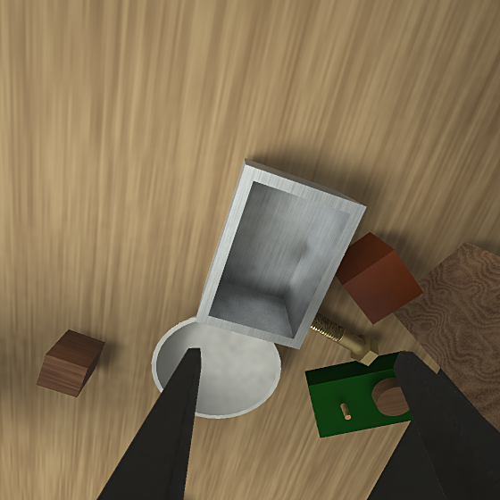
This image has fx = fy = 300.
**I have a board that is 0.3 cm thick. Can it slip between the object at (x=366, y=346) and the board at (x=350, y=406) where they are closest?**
yes

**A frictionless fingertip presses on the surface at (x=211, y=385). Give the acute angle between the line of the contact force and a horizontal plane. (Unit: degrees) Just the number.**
43

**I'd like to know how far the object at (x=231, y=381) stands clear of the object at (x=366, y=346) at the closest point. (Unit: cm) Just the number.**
2.5

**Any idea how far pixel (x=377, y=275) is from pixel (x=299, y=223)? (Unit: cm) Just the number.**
5.5

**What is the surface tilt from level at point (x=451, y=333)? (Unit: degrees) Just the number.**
90

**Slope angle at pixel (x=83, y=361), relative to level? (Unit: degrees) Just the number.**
89

